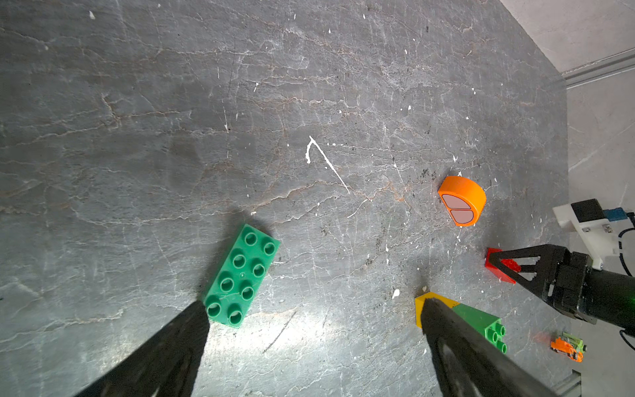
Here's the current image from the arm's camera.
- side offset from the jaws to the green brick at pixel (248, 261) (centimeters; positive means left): 5.1
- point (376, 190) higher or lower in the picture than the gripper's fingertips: higher
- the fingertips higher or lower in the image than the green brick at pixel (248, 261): lower
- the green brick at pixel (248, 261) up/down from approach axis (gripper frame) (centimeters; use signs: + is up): -3.0
